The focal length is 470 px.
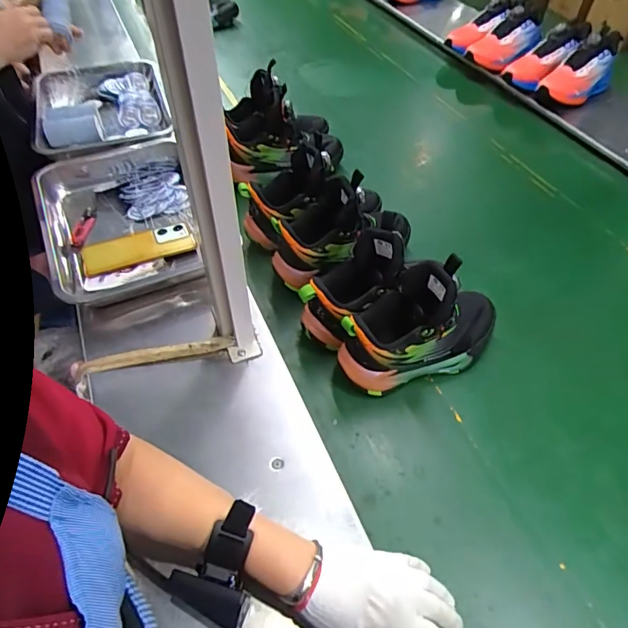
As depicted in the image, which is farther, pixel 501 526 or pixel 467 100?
pixel 467 100

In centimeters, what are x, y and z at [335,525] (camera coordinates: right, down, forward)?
(2.2, 21.1, 47.0)

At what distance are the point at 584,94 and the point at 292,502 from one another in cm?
107.5

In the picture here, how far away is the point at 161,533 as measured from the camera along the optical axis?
406 millimetres

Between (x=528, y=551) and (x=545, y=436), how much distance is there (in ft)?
0.460

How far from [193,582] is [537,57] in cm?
123.2

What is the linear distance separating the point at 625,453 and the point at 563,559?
0.155 m

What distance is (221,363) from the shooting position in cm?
61.0

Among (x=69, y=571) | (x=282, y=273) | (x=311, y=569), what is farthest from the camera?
(x=282, y=273)

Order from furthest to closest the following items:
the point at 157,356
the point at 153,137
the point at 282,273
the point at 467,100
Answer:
the point at 467,100, the point at 153,137, the point at 282,273, the point at 157,356

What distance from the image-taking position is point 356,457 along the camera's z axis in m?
0.560

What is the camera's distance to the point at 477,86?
118.5 centimetres

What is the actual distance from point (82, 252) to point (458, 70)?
1.031 metres

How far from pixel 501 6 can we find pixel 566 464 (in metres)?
1.098

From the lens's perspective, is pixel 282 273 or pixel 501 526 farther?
pixel 282 273

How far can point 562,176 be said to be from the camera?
109.0cm

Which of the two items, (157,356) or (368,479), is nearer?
(368,479)

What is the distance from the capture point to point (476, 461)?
0.564 metres

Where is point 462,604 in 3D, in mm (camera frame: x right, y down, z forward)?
(147, 287, 465)

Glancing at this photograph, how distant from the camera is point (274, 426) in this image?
55.5cm

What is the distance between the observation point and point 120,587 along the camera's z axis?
0.949 ft

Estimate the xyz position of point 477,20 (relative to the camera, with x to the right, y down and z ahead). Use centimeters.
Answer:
(42.2, -75.6, 121.1)

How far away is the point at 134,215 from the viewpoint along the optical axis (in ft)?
2.578
